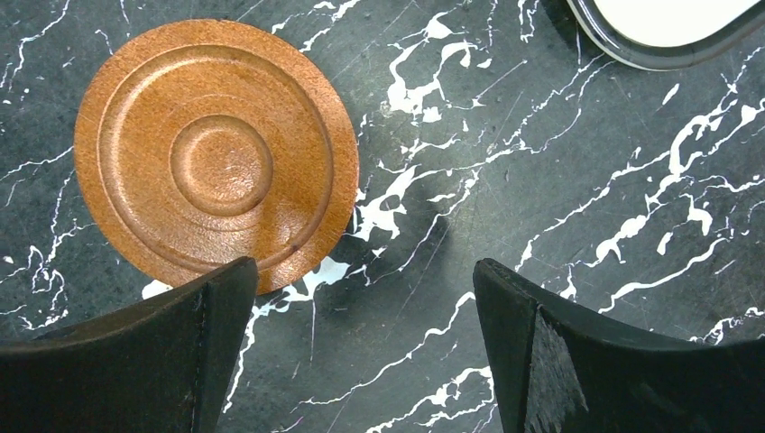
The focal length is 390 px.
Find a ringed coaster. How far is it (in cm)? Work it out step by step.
Position in the image: (216, 153)
Endpoints: (73, 142), (358, 166)
Size in the image = √((358 − 73)² + (166 − 142)²) = 286 px
True size ≈ 10.9 cm
Distance = focal length × true size ÷ size in the image = 390 × 10.9 ÷ 286 = 14.9 cm
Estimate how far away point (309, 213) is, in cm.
16.2
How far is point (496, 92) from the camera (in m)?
0.166
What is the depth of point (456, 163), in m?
0.171
